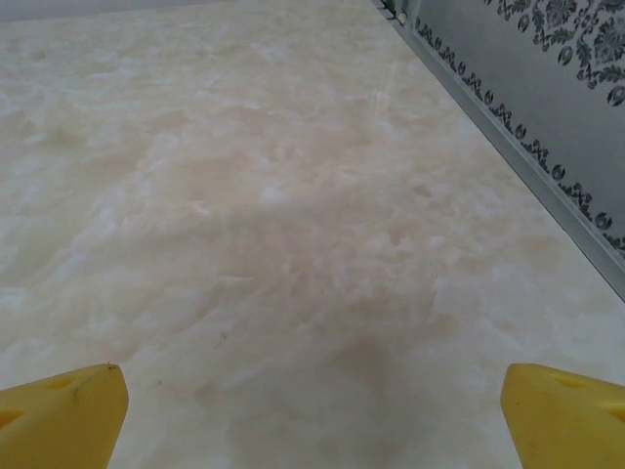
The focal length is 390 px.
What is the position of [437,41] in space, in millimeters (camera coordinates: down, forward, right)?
(-248, 479, 158)

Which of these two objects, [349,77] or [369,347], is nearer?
[369,347]

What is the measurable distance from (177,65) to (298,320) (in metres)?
0.292

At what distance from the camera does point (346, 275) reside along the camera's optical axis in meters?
0.237

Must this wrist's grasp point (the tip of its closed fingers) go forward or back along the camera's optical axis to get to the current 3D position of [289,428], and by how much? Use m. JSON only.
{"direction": "forward", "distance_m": 0.091}

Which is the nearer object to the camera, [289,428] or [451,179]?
[289,428]

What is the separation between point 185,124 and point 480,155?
0.798 feet

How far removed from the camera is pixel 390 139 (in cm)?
31.5

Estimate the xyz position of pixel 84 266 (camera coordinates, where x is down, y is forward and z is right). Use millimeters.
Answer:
(17, 236, -141)

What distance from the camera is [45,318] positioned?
0.215 metres

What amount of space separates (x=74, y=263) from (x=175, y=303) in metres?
0.073

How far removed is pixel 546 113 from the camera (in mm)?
346

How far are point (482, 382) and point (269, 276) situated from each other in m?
0.132

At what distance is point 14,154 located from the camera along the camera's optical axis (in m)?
0.293

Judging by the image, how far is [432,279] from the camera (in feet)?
0.776

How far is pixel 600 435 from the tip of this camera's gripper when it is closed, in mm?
56

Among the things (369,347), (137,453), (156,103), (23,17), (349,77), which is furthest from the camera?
(23,17)

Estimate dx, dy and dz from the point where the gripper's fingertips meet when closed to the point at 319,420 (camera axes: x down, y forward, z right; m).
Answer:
(0.054, 0.094, 0.003)

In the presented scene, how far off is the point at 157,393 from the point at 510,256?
22.4 cm

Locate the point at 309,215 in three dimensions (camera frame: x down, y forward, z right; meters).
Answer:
(-0.016, 0.265, -0.002)

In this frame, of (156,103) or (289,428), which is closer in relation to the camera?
(289,428)

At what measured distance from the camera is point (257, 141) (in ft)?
1.014

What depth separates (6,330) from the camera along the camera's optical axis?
21.0 centimetres

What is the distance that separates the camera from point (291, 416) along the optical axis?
0.617 feet

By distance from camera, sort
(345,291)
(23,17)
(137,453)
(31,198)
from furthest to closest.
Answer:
(23,17) → (31,198) → (345,291) → (137,453)

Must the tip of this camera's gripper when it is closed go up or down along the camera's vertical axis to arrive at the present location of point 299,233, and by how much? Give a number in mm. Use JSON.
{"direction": "up", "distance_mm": 39}

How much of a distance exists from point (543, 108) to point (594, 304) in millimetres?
203
